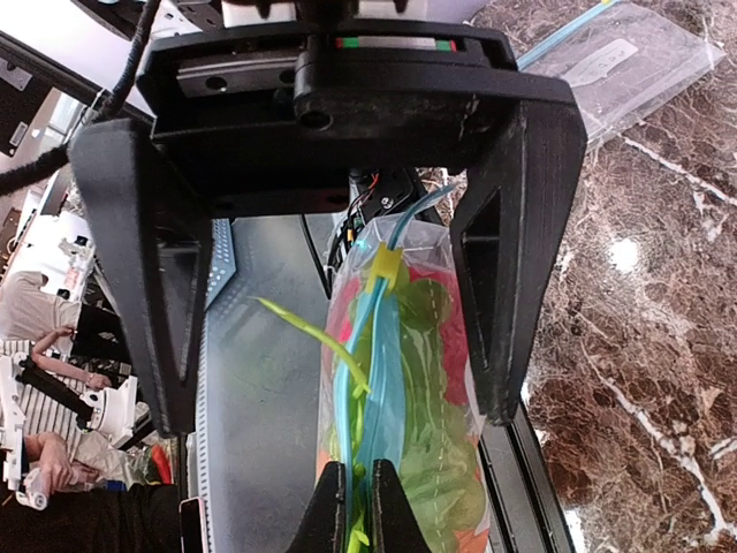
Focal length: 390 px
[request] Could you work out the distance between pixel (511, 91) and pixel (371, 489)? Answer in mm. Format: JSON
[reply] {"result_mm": 96}
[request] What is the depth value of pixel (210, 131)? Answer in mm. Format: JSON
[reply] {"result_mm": 85}
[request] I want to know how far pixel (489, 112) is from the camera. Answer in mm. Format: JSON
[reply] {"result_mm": 82}
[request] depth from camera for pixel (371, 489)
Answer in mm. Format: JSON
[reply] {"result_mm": 83}
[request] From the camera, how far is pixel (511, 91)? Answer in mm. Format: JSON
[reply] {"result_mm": 77}
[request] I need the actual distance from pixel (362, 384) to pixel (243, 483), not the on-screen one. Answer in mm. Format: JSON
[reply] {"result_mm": 452}
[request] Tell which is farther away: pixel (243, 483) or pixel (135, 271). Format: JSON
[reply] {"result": "pixel (243, 483)"}
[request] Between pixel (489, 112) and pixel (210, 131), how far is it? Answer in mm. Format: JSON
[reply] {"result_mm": 66}
